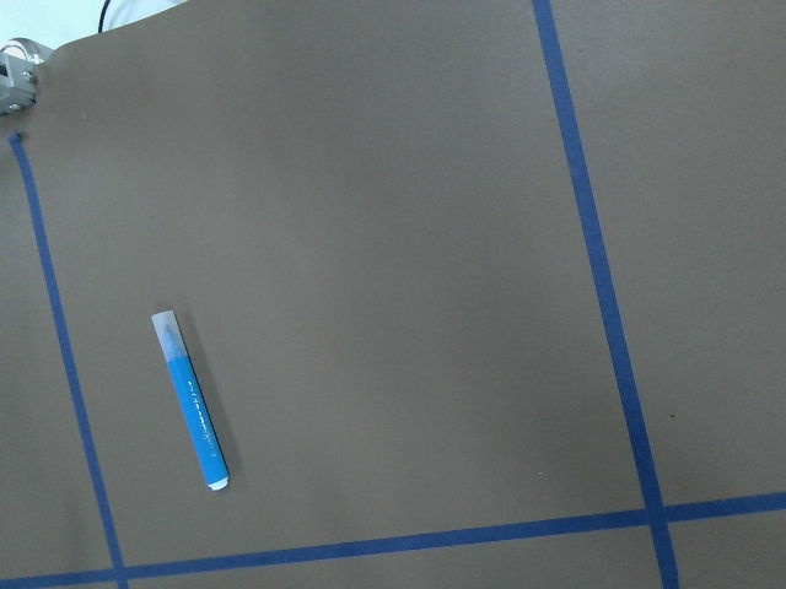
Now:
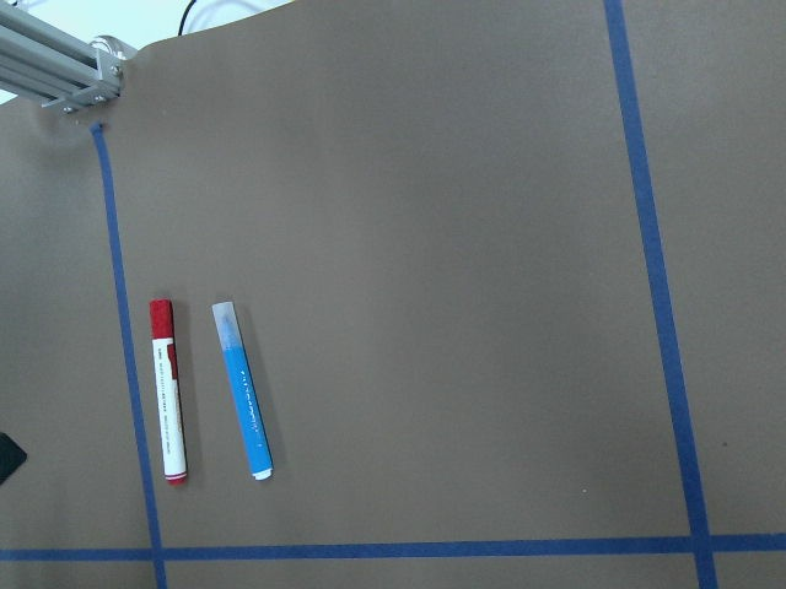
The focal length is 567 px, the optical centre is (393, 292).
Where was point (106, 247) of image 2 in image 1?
[36, 262]
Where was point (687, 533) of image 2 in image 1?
[641, 506]
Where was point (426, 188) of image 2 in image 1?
[361, 179]
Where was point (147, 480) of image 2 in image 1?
[102, 499]
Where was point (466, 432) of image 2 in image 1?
[419, 424]
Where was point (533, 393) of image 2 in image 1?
[483, 380]
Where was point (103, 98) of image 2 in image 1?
[18, 106]
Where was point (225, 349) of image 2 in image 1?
[169, 359]
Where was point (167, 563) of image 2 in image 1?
[131, 581]
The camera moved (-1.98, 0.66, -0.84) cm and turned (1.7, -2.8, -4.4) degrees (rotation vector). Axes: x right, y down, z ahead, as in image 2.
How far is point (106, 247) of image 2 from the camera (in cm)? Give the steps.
In image 1: (36, 262)
Lens distortion: small
With the camera's turn undone = (36, 262) rotated by (-1.7, 2.8, 4.4) degrees = (77, 254)
Shift in x = 77 − 106 = -29 px
Pixels from centre = 77 − 393 = -316 px
Depth = (focal length × move right − pixels from centre × move ahead) ÷ shift = (567 × (-1.98) − (-316) × (-0.84)) ÷ (-29) = (-1122.66 − 265.44) ÷ (-29) = -1388.1 ÷ (-29) = 47.9 cm
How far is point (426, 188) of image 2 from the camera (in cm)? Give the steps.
In image 1: (361, 179)
Lens distortion: small
With the camera's turn undone = (361, 179) rotated by (-1.7, 2.8, 4.4) degrees = (397, 195)
Shift in x = 397 − 426 = -29 px
Pixels from centre = 397 − 393 = 4 px
Depth = (focal length × move right − pixels from centre × move ahead) ÷ shift = (567 × (-1.98) − 4 × (-0.84)) ÷ (-29) = (-1122.66 − (-3.36)) ÷ (-29) = -1119.3 ÷ (-29) = 38.6 cm
